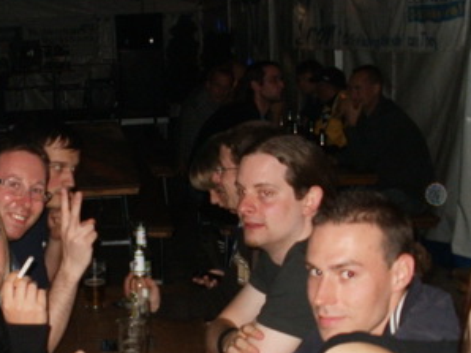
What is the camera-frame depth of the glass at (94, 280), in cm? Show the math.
Edge pixels: (97, 259), (90, 308)
Physical span across the line of sight ≈ 15.7 cm
Span in the image = sqrt((97 - 90)^2 + (308 - 259)^2) = 49 px
Focal length ≈ 880 px
Distance = focal length * physical span / span in the image = 880 * 15.7 / 49 = 282.0 cm
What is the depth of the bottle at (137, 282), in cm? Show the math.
Edge pixels: (138, 246), (139, 318)
Physical span across the line of sight ≈ 21.0 cm
Span in the image = sqrt((139 - 138)^2 + (318 - 246)^2) = 72 px
Distance = focal length * physical span / span in the image = 880 * 21.0 / 72 = 256.7 cm
